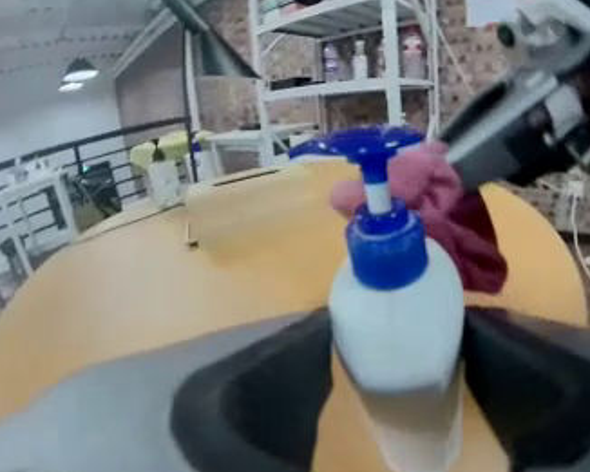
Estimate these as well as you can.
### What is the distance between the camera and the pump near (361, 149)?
Roughly 6 cm

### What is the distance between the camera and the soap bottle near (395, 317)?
Roughly 8 cm

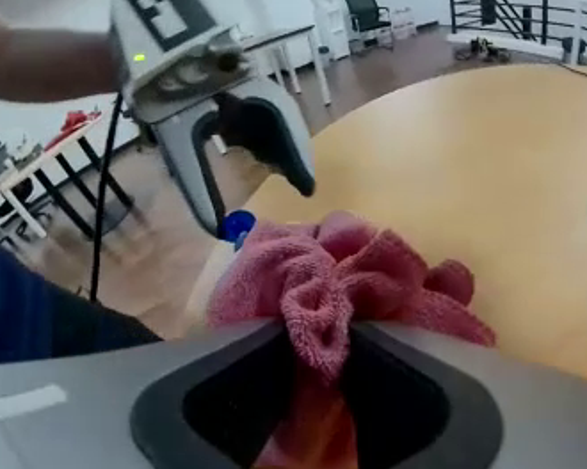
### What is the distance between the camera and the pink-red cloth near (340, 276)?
Roughly 11 cm

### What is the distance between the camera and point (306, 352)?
Roughly 10 cm

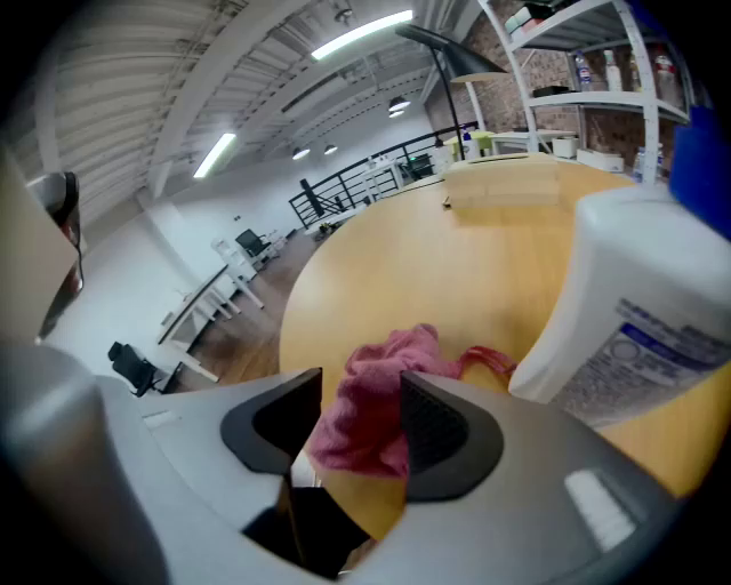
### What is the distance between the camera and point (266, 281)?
Roughly 273 cm

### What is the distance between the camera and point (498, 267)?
Roughly 17 cm

